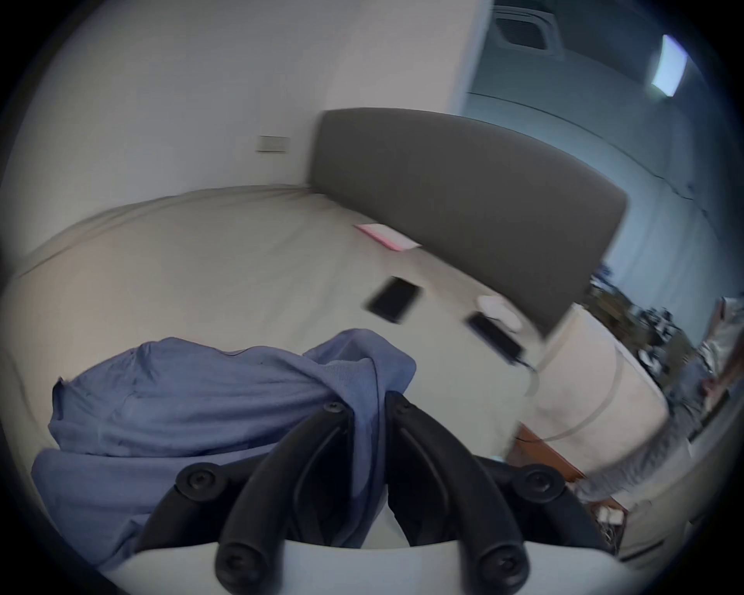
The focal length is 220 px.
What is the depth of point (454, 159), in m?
0.566
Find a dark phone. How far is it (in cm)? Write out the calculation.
Position in the image: (399, 294)
Edges: (381, 290), (407, 308)
Apparent size = √((407 - 381)² + (308 - 290)²) = 32 px
Physical size ≈ 7.0 cm
Distance from the camera = focal length × physical size / apparent size = 220 × 7.0 / 32 = 48.1 cm
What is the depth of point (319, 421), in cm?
7.8
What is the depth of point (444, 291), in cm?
55.5
